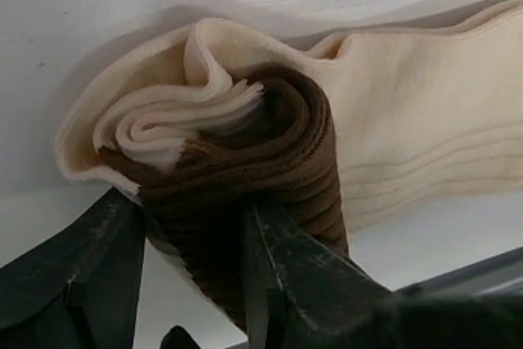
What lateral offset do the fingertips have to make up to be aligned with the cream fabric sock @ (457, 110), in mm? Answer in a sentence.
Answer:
In the left-right direction, the cream fabric sock @ (457, 110) is displaced from the claw by 81 millimeters right.
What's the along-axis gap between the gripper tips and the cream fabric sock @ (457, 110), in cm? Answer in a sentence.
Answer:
Along where the gripper points, the separation between its tips and the cream fabric sock @ (457, 110) is 3.6 centimeters.
